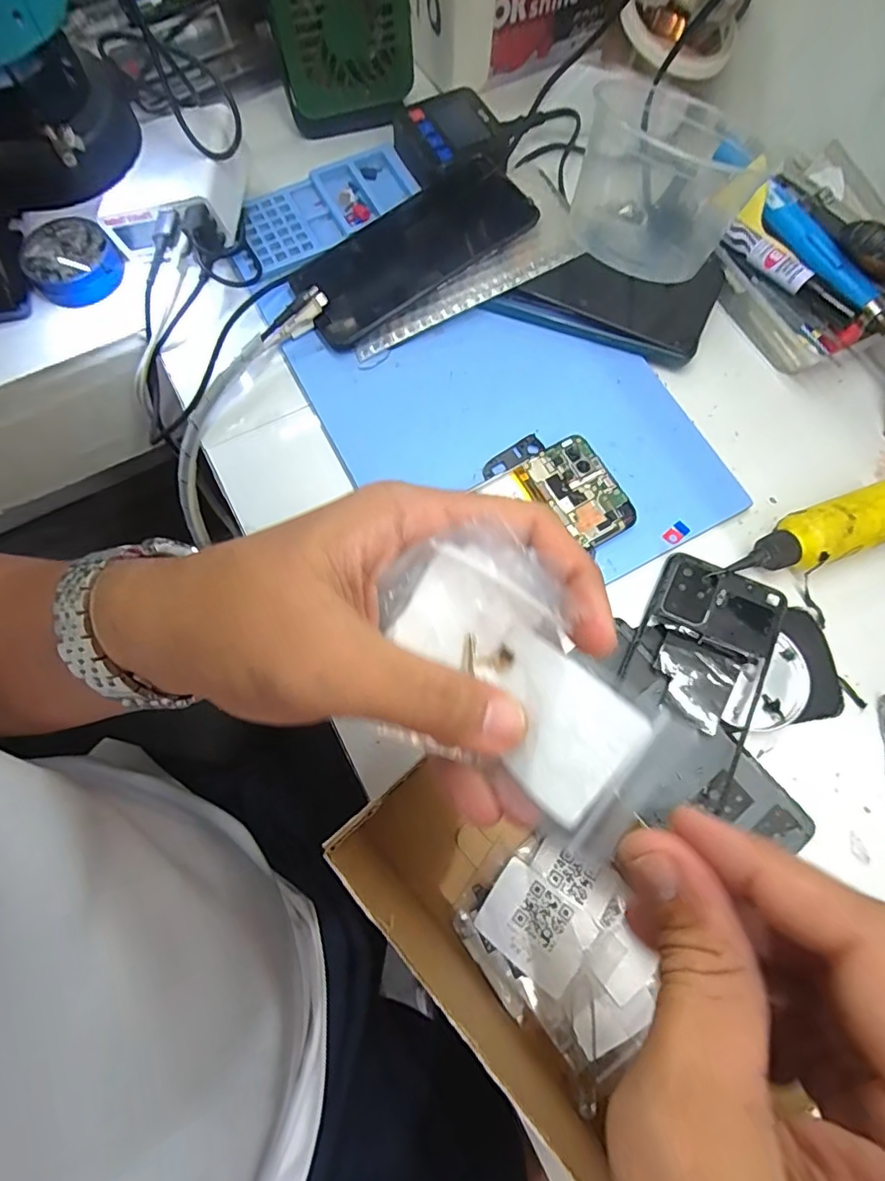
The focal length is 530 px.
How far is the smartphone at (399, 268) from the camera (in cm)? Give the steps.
Edge pixels: (315, 325), (519, 189)
True size across the view ≈ 16.9 cm
Apparent size = sqrt((519 - 315)^2 + (325 - 189)^2) = 245 px
Depth = focal length * true size / apparent size = 530 * 16.9 / 245 = 36.6 cm
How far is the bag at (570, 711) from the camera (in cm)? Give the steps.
Edge pixels: (405, 551), (642, 819)
True size across the view ≈ 11.0 cm
Apparent size = sqrt((642 - 405)^2 + (819 - 551)^2) = 358 px
Depth = focal length * true size / apparent size = 530 * 11.0 / 358 = 16.3 cm
